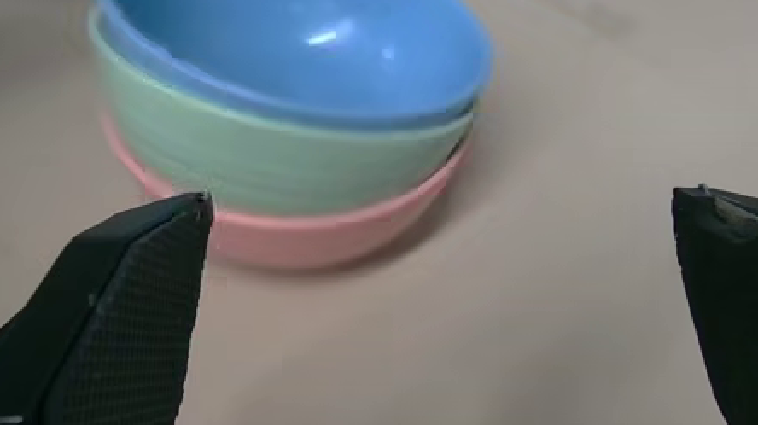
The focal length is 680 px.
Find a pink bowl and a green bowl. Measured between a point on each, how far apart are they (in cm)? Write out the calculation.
Pink bowl: pixel (306, 234), depth ≈ 20.7 cm
Green bowl: pixel (255, 147), depth ≈ 19.0 cm
Offset in the image plane ≈ 3.0 cm
Depth offset = 20.7 - 19.0 = 1.7 cm
Total distance = sqrt(offset in the image plane^2 + depth offset^2) = sqrt(3.0^2 + 1.7^2) = 3.4 cm
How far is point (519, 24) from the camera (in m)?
0.391
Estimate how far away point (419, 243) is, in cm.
26.4
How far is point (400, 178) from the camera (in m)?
0.211
